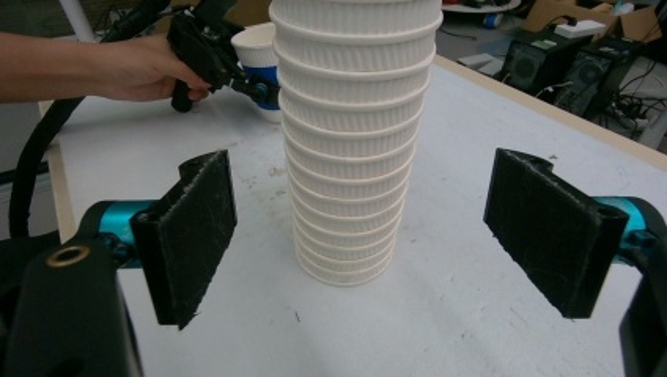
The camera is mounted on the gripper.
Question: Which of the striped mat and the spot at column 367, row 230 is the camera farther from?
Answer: Striped mat not found

Question: I want to know how far the held cup is from the camera. (Unit: centimetres)
Answer: 33.9

